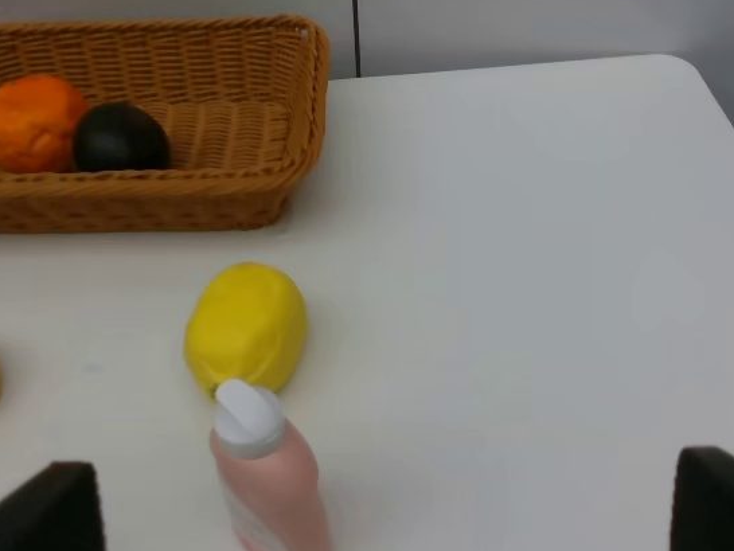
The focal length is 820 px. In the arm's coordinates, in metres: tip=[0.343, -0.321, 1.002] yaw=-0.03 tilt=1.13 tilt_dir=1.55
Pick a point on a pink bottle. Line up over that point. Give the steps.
Pink bottle: at (266, 461)
Where the gripper would land: below the image
Offset right in the image ≈ -0.037 m
Offset up in the image ≈ 0.113 m
Image right, in the arm's axes = (cos(yaw), sin(yaw)) = (cos(-0.03), sin(-0.03)) = (1.000, -0.030)
Image up, in the arm's axes = (-sin(yaw), cos(yaw)) = (0.030, 1.000)
Move = offset right · image right + offset up · image up = -0.037 · (1.000, -0.030) + 0.113 · (0.030, 1.000) = (-0.034, 0.114) m
New position = tip + move = (0.343, -0.321) + (-0.034, 0.114) = (0.309, -0.207) m
Distance to move = √((-0.034)² + 0.114²) = 0.119 m
Lined up already (within 0.02 m)? 0.119 ≥ 0.02, so no
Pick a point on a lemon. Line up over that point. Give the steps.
Lemon: at (248, 323)
Where the gripper would land: below the image
Offset right in the image ≈ -0.058 m
Offset up in the image ≈ 0.224 m
Image right, in the arm's axes = (cos(yaw), sin(yaw)) = (cos(-0.03), sin(-0.03)) = (1.000, -0.030)
Image up, in the arm's axes = (-sin(yaw), cos(yaw)) = (0.030, 1.000)
Move = offset right · image right + offset up · image up = -0.058 · (1.000, -0.030) + 0.224 · (0.030, 1.000) = (-0.051, 0.226) m
New position = tip + move = (0.343, -0.321) + (-0.051, 0.226) = (0.292, -0.095) m
Distance to move = √((-0.051)² + 0.226²) = 0.232 m
Lined up already (within 0.02 m)? 0.232 ≥ 0.02, so no
